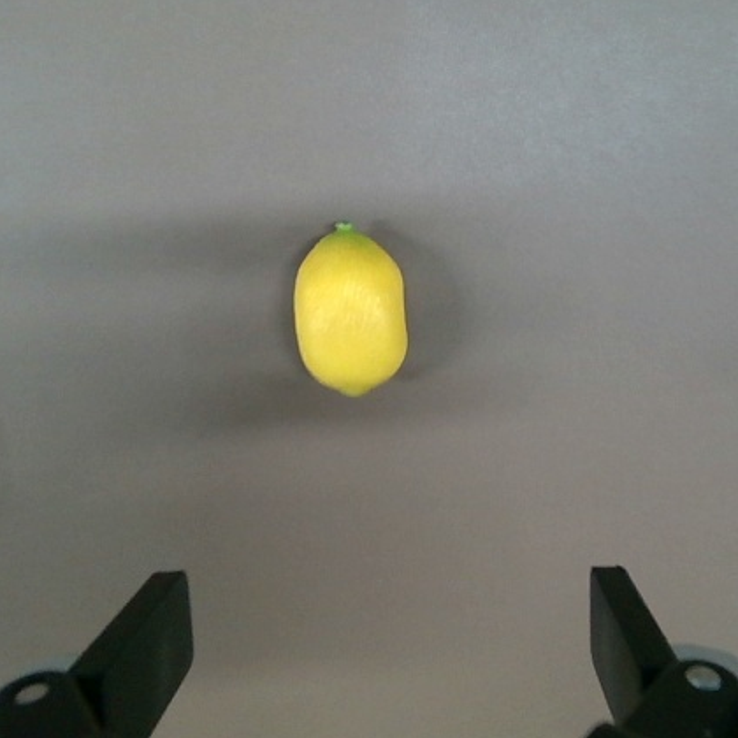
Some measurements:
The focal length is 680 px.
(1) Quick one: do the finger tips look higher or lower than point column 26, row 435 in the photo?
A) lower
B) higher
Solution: A) lower
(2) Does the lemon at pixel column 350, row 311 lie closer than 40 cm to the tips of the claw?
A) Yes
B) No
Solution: A) Yes
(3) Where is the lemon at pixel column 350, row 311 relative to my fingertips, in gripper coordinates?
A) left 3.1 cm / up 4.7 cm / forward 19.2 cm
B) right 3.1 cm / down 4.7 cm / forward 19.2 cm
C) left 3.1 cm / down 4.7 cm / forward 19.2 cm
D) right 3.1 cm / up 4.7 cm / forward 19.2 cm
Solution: A) left 3.1 cm / up 4.7 cm / forward 19.2 cm
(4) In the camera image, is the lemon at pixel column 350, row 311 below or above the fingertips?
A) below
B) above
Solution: B) above
